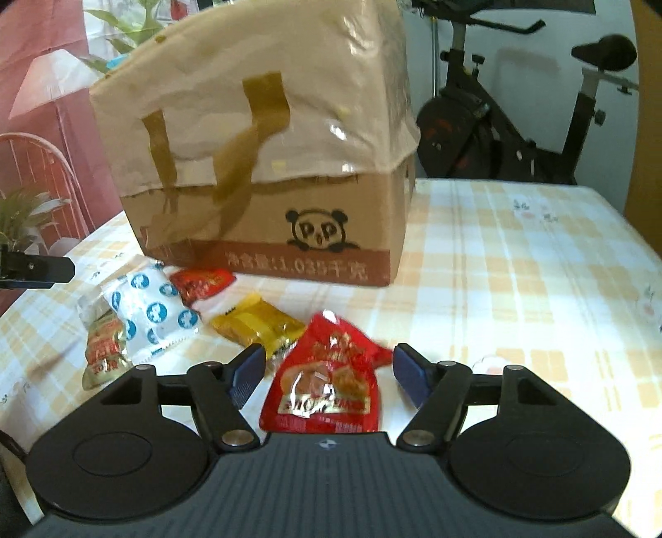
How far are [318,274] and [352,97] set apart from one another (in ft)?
0.45

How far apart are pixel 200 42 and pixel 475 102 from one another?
115.7 cm

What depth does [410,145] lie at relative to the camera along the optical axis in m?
0.22

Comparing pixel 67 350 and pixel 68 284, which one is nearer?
pixel 67 350

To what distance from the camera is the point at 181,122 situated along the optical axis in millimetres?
197

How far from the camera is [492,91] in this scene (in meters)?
1.10

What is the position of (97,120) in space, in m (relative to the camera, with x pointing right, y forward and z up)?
(-0.236, 0.223, 0.157)

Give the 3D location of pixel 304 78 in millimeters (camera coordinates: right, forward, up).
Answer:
(-13, 154, 113)

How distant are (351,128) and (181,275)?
21.3cm

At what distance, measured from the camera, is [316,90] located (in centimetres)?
15.7

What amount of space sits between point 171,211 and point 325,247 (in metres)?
0.15

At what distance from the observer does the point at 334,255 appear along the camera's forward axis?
0.746ft

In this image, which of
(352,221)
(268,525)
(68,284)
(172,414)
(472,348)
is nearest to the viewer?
(268,525)

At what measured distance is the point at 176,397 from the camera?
0.08 m

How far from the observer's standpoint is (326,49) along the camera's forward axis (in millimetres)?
140

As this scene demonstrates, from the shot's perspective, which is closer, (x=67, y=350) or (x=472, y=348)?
(x=472, y=348)

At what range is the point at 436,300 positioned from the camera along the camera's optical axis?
8.34 inches

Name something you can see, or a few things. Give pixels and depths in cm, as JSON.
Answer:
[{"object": "red snack pouch", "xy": [326, 390], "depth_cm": 12.0}, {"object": "yellow wrapped bar", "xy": [257, 325], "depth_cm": 20.2}, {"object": "smaller red packet", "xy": [201, 284], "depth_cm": 26.1}, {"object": "exercise bike", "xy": [498, 123], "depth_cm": 93.3}, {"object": "cardboard box", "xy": [331, 215], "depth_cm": 20.8}]
